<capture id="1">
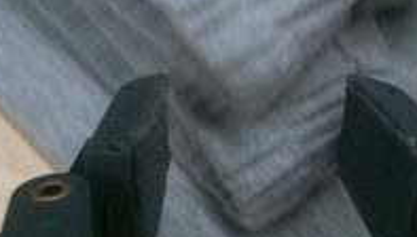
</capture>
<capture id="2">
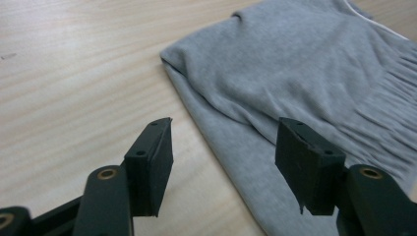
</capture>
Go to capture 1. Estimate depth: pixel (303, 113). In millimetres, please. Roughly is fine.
Somewhere near 107 mm.
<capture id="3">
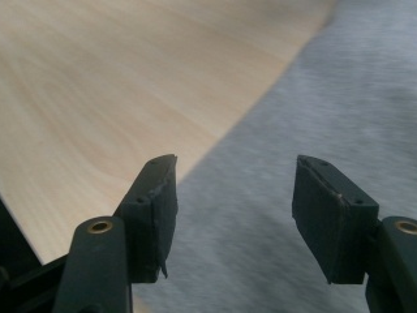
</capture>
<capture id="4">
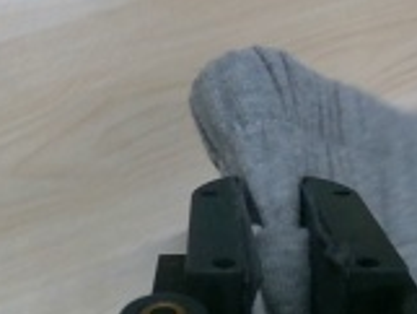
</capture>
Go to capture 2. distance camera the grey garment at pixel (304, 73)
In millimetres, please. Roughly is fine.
Somewhere near 178 mm.
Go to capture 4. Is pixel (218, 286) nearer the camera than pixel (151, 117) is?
Yes.
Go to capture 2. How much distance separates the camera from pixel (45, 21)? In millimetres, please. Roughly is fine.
Maybe 173 mm.
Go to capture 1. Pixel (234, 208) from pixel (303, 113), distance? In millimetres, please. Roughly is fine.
27 mm
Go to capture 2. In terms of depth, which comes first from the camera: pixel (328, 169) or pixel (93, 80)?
Pixel (328, 169), by the look of it.
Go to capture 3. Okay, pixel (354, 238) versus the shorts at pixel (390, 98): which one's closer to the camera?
Pixel (354, 238) sits closer.
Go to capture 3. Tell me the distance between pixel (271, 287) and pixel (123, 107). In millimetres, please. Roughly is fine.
Estimated: 145 mm.
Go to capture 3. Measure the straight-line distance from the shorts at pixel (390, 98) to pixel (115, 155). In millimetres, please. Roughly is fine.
Approximately 172 mm.
